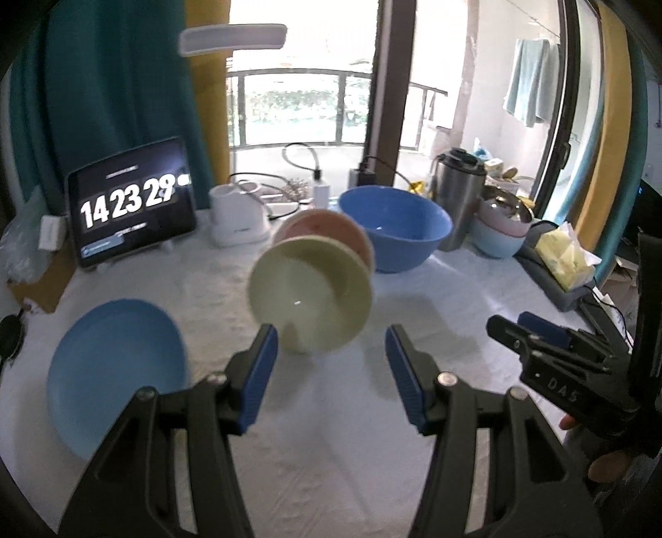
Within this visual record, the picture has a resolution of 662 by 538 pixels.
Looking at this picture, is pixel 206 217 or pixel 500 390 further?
pixel 206 217

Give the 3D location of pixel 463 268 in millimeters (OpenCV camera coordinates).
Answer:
(223, 3, 379)

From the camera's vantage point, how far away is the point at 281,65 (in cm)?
138.1

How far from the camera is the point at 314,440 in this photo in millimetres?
183

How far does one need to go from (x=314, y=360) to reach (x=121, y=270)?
341 millimetres

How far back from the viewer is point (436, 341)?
27.1 centimetres

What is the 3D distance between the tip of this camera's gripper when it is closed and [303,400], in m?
0.12

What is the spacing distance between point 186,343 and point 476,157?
1.611ft

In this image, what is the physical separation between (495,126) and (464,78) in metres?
0.62

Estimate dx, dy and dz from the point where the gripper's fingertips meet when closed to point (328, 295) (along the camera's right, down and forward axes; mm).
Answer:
(0, -2, 158)

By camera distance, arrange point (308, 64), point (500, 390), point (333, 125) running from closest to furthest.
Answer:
1. point (500, 390)
2. point (308, 64)
3. point (333, 125)

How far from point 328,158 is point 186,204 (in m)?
1.75

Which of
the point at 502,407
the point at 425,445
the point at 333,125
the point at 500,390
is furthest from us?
the point at 333,125

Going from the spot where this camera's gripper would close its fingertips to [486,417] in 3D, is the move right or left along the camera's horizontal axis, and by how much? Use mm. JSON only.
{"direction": "right", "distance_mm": 53}

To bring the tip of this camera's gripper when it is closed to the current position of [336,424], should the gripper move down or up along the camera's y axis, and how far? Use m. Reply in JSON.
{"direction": "down", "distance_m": 0.107}

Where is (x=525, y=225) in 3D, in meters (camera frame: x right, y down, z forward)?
(0.325, -0.069, 0.324)

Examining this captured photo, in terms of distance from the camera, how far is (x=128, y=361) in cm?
19.9

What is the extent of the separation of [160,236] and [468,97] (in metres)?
2.46

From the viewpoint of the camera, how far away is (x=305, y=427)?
0.632ft

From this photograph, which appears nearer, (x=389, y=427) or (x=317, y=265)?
(x=389, y=427)

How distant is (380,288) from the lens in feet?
1.11

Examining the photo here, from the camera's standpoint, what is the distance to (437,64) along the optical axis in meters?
1.52

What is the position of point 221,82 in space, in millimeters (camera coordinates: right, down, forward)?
(-174, -298, 303)

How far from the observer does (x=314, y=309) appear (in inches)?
11.31

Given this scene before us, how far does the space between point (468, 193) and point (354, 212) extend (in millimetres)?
184

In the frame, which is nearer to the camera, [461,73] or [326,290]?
[326,290]

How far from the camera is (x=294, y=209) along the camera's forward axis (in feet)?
1.57
